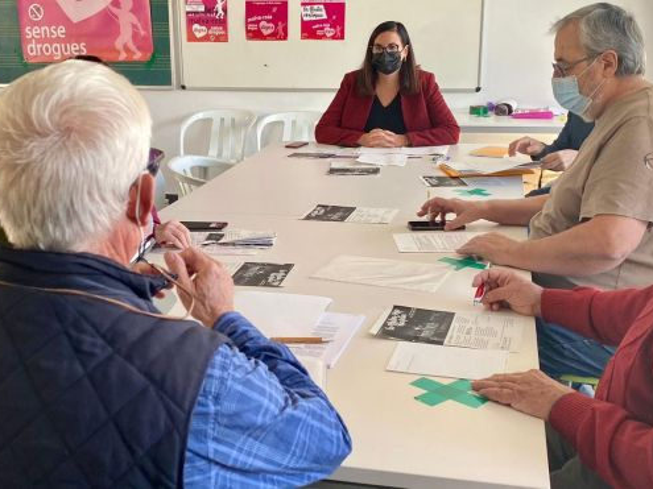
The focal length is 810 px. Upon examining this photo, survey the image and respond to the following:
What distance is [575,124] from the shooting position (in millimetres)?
3674

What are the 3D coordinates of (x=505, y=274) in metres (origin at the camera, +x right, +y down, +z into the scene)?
(0.40, 0.07, 1.82)

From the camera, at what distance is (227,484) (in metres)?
0.96

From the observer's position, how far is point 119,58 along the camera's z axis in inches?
209

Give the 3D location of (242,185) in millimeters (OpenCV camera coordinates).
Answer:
(-332, -233, 3158)

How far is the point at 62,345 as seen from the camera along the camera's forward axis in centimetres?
88

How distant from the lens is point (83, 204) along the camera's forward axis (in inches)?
36.5

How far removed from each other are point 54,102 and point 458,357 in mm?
928

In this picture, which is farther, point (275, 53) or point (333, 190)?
point (275, 53)

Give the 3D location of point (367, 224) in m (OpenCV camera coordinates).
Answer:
(0.13, -0.06, 2.54)

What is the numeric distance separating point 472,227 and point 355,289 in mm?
711

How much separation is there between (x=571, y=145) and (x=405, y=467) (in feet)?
9.25

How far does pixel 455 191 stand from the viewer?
2978 mm

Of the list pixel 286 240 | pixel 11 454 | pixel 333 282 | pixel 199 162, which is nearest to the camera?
pixel 11 454

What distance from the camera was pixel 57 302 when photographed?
0.90m

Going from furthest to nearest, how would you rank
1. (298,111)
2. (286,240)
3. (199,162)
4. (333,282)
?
1. (298,111)
2. (199,162)
3. (286,240)
4. (333,282)

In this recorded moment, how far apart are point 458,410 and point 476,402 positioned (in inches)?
1.8

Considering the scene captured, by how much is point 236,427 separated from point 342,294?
0.98 meters

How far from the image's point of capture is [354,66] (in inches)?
201

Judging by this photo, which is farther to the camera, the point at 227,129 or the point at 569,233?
the point at 227,129

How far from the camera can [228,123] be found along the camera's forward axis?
17.6 feet

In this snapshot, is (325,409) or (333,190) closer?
(325,409)

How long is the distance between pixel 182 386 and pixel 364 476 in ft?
1.39
